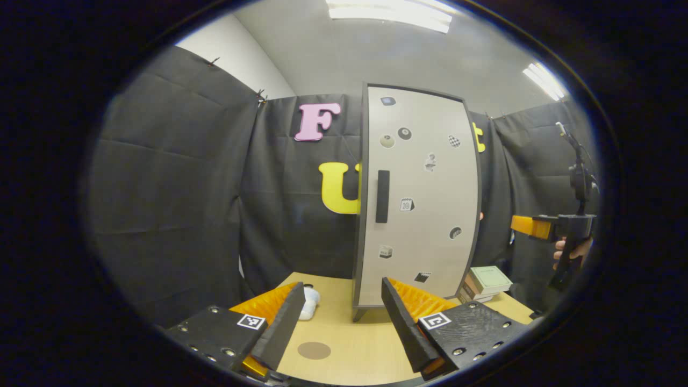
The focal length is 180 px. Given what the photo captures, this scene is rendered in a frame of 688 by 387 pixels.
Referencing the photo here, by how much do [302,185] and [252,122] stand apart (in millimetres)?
701

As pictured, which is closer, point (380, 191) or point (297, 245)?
point (380, 191)

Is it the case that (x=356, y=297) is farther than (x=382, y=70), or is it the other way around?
(x=382, y=70)

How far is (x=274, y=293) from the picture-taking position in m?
0.11

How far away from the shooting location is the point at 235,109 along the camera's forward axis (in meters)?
0.89

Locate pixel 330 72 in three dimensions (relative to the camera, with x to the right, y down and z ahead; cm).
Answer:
(-19.1, -213.8, 195.5)

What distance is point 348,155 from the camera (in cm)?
101.5

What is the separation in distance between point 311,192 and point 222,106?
0.92 metres

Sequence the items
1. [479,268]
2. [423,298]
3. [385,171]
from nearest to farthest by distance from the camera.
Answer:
[423,298]
[385,171]
[479,268]

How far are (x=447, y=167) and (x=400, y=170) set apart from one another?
0.516 ft

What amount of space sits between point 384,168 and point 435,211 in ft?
0.68

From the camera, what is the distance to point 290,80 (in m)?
2.14

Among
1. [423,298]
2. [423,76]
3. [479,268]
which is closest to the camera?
[423,298]

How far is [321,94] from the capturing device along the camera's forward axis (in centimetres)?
109.4

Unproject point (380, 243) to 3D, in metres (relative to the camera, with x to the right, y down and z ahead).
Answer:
(0.104, 0.147, 0.453)

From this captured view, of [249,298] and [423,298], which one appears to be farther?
[249,298]

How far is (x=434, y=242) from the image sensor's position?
0.44m

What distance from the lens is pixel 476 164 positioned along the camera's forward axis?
0.43m

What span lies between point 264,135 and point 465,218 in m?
1.26

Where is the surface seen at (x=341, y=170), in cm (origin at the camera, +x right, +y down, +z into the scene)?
(-1.4, -17.7, 99.3)

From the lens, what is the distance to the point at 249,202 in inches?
39.74

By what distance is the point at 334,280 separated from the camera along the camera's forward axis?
2.832 ft
